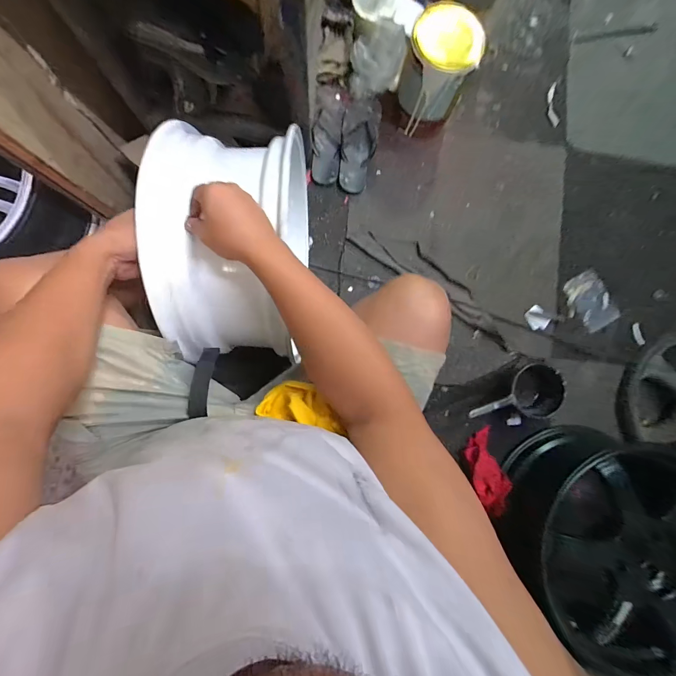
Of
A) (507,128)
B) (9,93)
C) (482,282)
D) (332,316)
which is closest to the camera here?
(332,316)

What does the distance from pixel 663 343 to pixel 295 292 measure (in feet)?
3.469

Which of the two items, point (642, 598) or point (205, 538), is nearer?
point (205, 538)

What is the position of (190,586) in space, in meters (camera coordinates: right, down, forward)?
(-0.078, 0.130, 0.173)

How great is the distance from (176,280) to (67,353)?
0.169 meters

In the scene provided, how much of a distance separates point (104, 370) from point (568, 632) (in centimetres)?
98.9

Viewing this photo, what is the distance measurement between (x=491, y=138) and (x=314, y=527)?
3.516ft

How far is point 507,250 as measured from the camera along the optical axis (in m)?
1.003

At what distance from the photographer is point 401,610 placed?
18.8cm

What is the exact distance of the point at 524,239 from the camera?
0.957m

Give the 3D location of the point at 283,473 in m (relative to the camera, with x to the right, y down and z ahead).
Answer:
(-0.047, 0.114, 0.279)

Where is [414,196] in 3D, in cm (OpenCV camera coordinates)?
(21.2, -39.3, 91.5)

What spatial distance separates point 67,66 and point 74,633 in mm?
844

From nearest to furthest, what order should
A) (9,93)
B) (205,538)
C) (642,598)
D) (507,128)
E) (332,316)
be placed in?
(205,538) < (332,316) < (9,93) < (642,598) < (507,128)

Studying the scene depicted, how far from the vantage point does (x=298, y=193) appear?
747 mm

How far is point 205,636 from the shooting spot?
0.520ft

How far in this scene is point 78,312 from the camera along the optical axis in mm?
375

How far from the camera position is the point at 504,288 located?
1056mm

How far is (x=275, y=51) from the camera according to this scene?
65.2 centimetres

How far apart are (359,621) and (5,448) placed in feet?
0.902

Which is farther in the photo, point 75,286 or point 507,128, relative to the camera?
point 507,128

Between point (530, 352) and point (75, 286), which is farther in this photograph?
point (530, 352)

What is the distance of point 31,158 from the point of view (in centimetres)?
57.5
